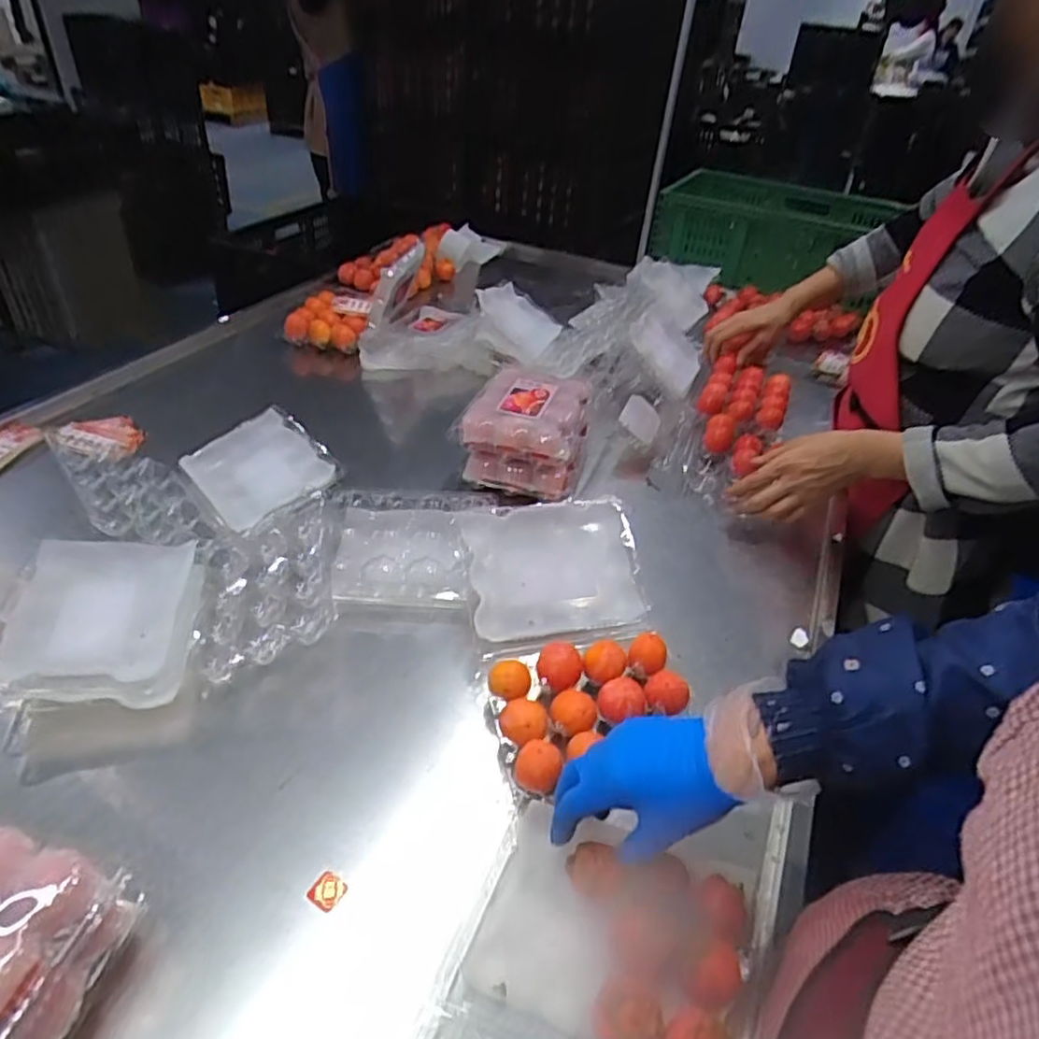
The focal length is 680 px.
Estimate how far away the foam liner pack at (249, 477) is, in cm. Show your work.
Opposite edges: (210, 507), (320, 443)
Physical span ≈ 16.2 cm
Apparent span = √((320 − 210)² + (507 − 443)²) = 127 px
Distance from the camera = focal length × physical span / apparent span = 680 × 16.2 / 127 = 86.7 cm
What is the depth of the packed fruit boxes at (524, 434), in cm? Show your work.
Opposite edges: (518, 368), (518, 495)
Physical span ≈ 17.4 cm
Apparent span = 495 − 368 = 127 px
Distance from the camera = focal length × physical span / apparent span = 680 × 17.4 / 127 = 93.2 cm
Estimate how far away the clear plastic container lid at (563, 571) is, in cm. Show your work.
Opposite edges: (468, 577), (636, 556)
Physical span ≈ 18.4 cm
Apparent span = √((636 − 468)² + (577 − 556)²) = 169 px
Distance from the camera = focal length × physical span / apparent span = 680 × 18.4 / 169 = 74.0 cm
